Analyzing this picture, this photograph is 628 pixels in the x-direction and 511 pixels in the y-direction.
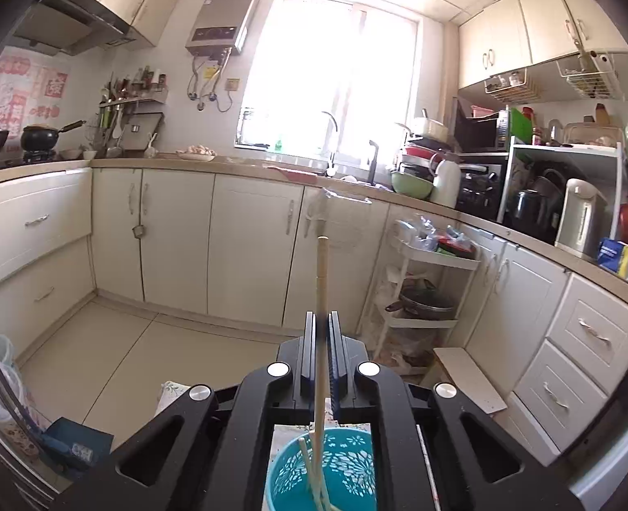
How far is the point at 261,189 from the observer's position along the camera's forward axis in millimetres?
971

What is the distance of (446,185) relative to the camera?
107.3 centimetres

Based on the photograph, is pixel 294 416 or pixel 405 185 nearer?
pixel 294 416

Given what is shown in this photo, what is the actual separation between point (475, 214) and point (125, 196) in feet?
5.639

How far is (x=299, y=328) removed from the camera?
1.192 meters

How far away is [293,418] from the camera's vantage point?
0.064 metres

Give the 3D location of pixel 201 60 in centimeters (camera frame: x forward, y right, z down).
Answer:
(114.2, -73.7, -126.3)

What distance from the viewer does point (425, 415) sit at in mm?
60

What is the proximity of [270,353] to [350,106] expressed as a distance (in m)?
1.525

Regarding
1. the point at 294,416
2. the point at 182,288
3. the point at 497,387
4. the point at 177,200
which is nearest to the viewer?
the point at 294,416

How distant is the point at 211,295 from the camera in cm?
109.8

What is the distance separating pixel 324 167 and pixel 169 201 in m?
0.879

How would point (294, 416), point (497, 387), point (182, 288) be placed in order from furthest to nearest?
point (182, 288) → point (497, 387) → point (294, 416)

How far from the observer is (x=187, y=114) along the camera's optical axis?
1.276 m

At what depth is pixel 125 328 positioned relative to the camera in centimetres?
94.7

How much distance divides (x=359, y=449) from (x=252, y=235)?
93.2cm

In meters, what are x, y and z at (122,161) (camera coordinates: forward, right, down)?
(0.855, -0.892, -0.437)

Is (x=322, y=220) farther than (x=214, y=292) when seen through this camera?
No

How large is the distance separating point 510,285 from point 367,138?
48.37 inches

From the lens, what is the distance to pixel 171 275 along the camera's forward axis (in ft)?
3.446

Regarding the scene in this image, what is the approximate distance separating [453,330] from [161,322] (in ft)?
4.650

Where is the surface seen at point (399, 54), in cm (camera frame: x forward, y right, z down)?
(130.6, 61.2, -145.0)

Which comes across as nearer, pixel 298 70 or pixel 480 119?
pixel 480 119
